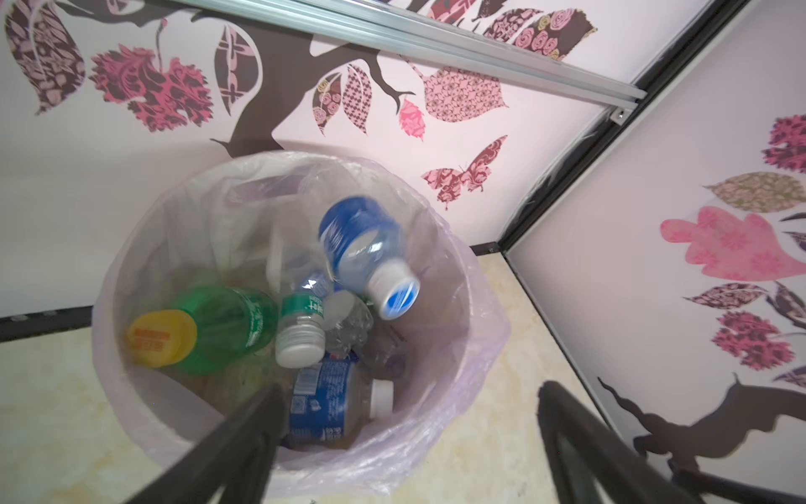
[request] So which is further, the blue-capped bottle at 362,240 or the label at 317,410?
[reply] blue-capped bottle
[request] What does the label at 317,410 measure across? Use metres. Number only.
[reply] 0.042
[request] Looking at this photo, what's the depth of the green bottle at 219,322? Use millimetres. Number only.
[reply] 210
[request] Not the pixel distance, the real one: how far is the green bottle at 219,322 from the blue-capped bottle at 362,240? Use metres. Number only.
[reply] 0.123
